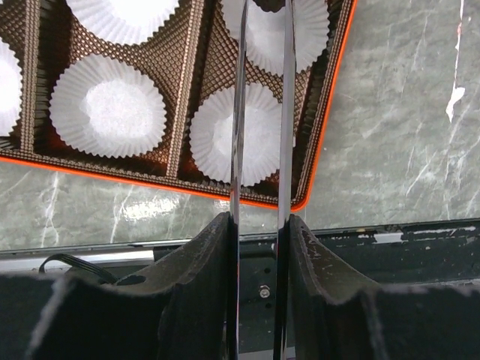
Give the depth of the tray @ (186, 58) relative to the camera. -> 22.8 cm
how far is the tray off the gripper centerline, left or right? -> 5.8 cm to the left
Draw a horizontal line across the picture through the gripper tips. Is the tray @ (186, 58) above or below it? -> above
